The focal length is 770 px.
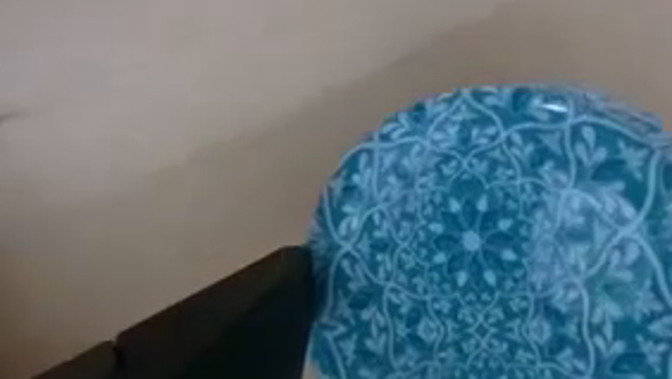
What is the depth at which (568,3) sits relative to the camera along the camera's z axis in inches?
5.10

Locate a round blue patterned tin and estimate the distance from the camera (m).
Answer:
(530,337), 0.101 m

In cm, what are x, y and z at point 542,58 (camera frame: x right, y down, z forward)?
(3.7, -2.3, 13.2)

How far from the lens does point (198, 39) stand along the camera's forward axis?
14.0 cm

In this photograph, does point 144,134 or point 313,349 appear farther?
point 144,134

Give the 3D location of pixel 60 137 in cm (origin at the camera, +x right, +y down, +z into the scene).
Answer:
(-4.8, -1.0, 14.7)

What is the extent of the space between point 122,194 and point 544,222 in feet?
0.265

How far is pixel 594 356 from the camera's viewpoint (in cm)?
9.9

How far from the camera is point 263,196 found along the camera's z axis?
5.65 inches

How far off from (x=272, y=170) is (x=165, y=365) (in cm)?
7.2

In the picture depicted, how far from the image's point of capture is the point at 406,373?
10.8 centimetres

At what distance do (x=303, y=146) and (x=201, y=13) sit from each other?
2.9 cm

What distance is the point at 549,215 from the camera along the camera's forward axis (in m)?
0.100

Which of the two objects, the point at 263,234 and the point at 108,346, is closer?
the point at 108,346

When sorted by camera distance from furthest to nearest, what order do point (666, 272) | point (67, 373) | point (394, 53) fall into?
point (394, 53), point (666, 272), point (67, 373)

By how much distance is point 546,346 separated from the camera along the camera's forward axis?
10.1 centimetres

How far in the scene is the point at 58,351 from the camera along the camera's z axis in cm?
15.5
